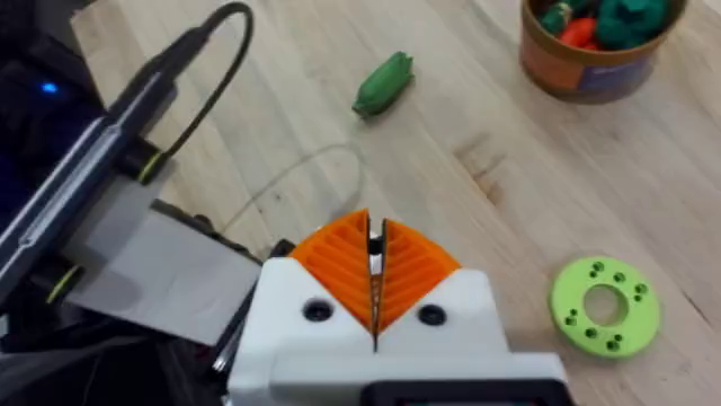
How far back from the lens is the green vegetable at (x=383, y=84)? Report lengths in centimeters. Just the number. 47.7
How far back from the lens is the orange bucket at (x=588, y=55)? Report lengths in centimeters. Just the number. 36.9
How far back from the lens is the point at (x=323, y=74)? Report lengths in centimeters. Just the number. 53.6
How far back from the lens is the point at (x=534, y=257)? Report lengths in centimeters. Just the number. 41.9
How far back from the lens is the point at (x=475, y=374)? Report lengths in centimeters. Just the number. 10.2
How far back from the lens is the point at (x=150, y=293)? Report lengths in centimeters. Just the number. 21.7
